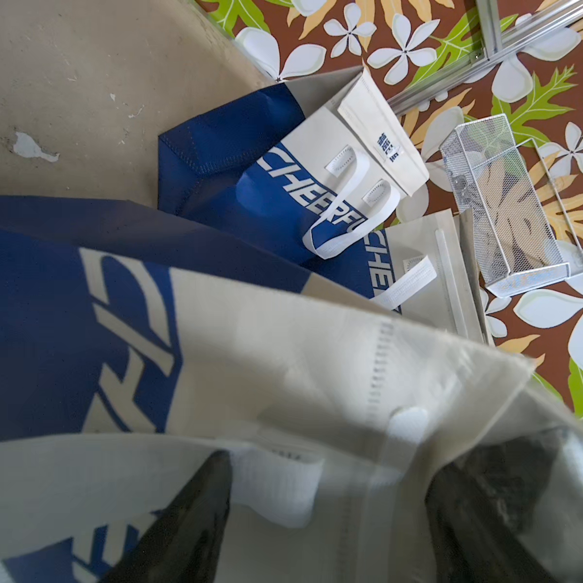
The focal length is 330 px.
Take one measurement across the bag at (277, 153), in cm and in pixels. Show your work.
Real size: about 18.6 cm
Edge pixels: (252, 93), (322, 258)
Apparent size = sqrt((322 - 252)^2 + (258 - 93)^2) = 179 px
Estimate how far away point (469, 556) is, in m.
0.07
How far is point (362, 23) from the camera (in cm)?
60.0
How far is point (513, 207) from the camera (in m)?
0.62
